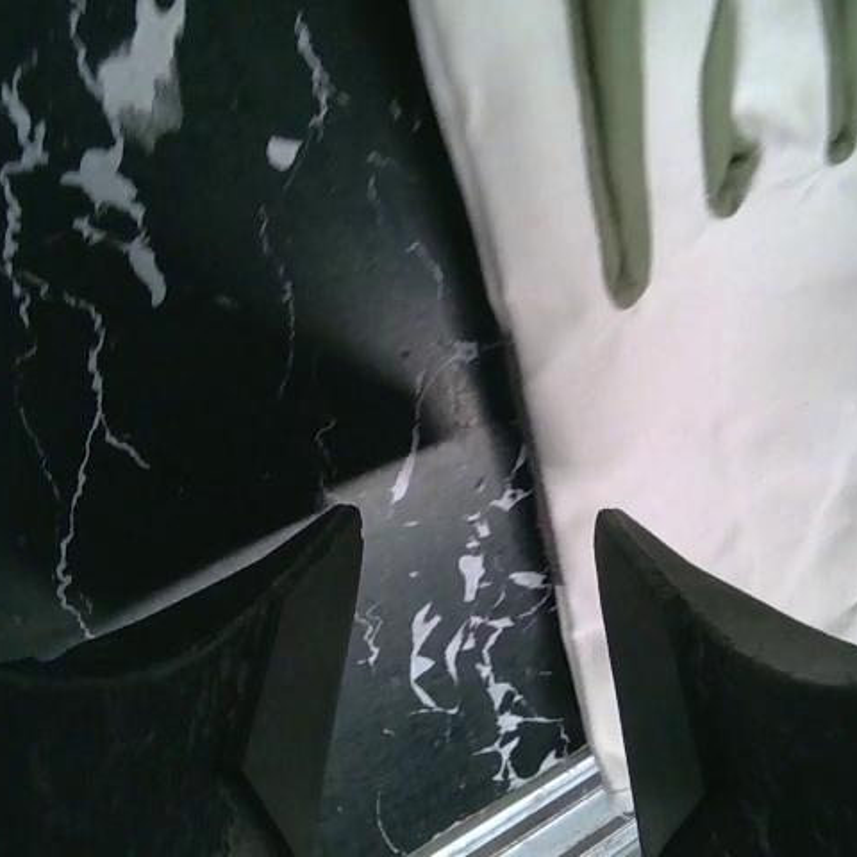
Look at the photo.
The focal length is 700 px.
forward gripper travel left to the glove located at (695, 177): 6.9 cm
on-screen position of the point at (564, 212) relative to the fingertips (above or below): above
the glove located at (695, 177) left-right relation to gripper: right
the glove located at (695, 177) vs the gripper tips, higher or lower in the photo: higher
